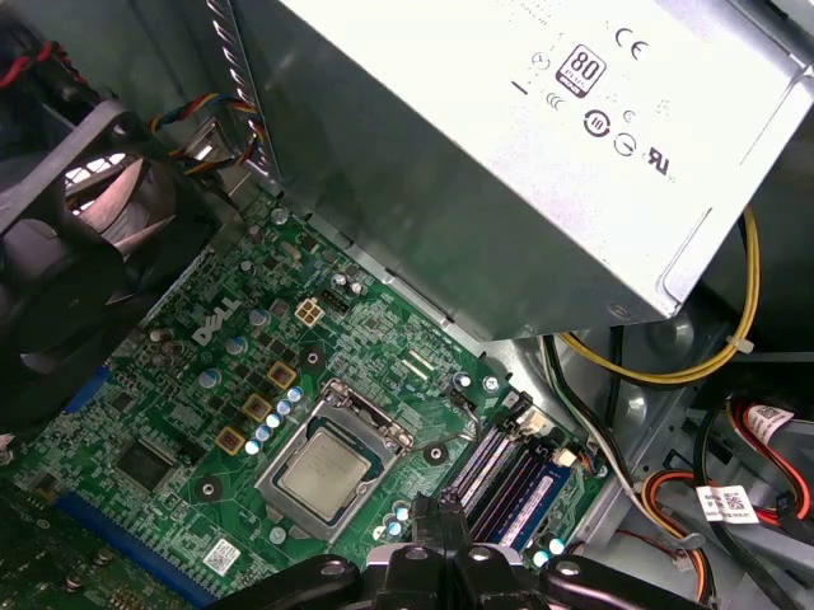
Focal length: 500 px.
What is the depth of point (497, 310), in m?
0.196
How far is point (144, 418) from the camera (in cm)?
22.7
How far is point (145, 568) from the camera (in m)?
0.210
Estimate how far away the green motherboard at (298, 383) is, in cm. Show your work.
Real size ≈ 16.0 cm
Edges: (159, 556), (380, 283)
Size in the image = √((380 − 159)² + (556 − 283)²) = 351 px
Depth = focal length × real size ÷ size in the image = 500 × 16.0 ÷ 351 = 22.8 cm
